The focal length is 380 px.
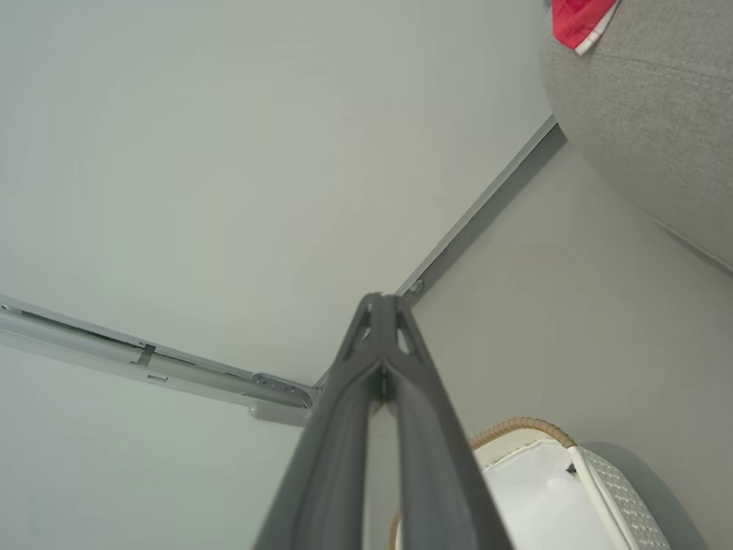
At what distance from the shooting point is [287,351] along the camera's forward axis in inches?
35.36

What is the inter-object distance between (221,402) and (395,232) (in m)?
0.507

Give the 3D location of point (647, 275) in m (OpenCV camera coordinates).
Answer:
(0.368, 0.001, 0.476)

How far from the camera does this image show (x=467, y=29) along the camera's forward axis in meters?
0.545

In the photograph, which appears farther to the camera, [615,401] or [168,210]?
[168,210]

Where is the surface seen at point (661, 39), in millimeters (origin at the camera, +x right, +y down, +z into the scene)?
(172, -138, 207)

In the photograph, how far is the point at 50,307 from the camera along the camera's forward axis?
2.363 feet

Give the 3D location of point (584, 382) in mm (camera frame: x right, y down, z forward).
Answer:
(292, 144, 492)

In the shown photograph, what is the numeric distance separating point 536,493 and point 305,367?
0.619 m

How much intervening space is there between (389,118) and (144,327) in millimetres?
658

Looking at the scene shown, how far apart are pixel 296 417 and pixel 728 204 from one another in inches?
32.52

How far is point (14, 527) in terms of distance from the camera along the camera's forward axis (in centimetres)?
47.4

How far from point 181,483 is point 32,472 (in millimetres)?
214

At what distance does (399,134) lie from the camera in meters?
0.627

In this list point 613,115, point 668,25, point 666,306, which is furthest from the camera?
point 666,306

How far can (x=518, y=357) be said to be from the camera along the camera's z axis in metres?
0.595

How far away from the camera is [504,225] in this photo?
741 millimetres

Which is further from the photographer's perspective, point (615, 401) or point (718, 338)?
point (615, 401)

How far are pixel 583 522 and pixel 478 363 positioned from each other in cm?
29.5

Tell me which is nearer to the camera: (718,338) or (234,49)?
(718,338)

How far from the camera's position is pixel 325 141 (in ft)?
2.028

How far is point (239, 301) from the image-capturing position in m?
0.790

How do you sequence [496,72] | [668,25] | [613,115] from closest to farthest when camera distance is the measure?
[668,25], [613,115], [496,72]
